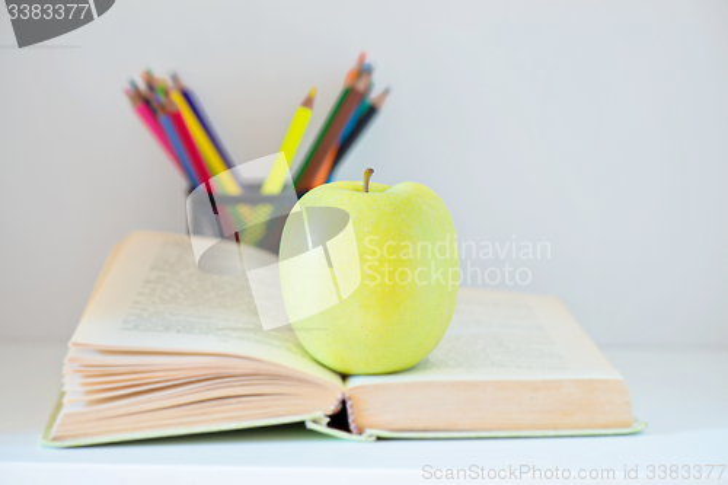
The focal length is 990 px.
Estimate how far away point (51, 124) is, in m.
0.63
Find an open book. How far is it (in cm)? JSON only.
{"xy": [265, 376], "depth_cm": 46.1}
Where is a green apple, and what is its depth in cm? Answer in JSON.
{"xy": [373, 277], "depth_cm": 46.1}
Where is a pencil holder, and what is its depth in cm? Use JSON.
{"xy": [240, 216], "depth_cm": 57.8}
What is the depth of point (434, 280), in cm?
46.7
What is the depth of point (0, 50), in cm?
62.8
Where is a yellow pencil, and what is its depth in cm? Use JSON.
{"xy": [289, 146], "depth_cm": 59.3}
